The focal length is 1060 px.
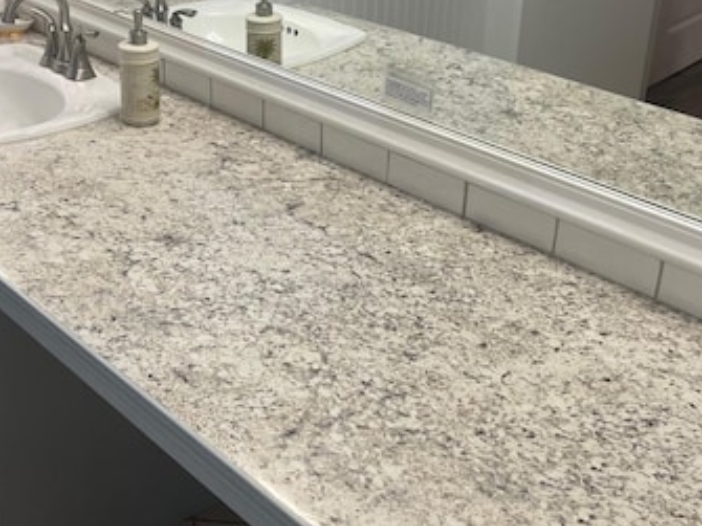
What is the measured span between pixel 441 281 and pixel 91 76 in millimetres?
974

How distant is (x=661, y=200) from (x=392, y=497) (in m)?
0.54

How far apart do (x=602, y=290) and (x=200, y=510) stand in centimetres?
114

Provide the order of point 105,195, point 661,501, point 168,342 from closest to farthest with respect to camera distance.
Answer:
point 661,501 → point 168,342 → point 105,195

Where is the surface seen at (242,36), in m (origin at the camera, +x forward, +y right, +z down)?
(1.84, -0.19, -0.40)

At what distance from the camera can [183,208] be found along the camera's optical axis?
1534mm

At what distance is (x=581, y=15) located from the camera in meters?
1.34

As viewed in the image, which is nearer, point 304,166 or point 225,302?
point 225,302

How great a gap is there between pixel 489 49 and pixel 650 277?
14.9 inches

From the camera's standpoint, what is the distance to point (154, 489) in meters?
2.04

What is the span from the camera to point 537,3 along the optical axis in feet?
4.58

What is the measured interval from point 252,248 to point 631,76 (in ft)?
1.75

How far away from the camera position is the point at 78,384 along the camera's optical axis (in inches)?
69.7

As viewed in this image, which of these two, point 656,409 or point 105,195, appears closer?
point 656,409

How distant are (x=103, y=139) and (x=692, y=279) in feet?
3.22

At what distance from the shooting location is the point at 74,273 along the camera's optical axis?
1.35 meters

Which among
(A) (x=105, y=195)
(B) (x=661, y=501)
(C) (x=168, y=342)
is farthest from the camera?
(A) (x=105, y=195)

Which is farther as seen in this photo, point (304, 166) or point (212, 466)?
point (304, 166)

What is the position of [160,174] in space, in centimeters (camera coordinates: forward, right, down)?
(164, -30, -14)

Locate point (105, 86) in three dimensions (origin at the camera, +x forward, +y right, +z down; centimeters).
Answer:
(198, -47, -34)

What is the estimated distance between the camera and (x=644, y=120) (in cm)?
132

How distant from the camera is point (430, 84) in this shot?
1.54 m

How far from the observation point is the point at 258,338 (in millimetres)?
1227
